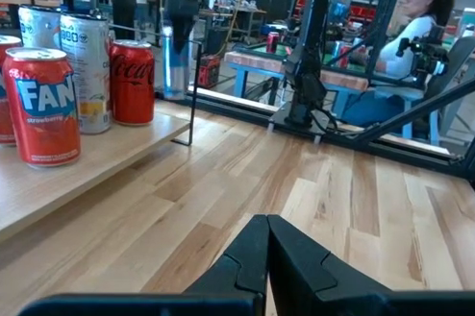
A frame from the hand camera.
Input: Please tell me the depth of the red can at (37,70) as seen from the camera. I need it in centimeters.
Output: 29.8 cm
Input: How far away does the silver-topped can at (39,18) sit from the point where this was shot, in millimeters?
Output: 382 mm
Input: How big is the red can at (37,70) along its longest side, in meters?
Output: 0.121 m
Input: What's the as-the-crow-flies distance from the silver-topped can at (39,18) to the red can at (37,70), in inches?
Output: 5.4 in
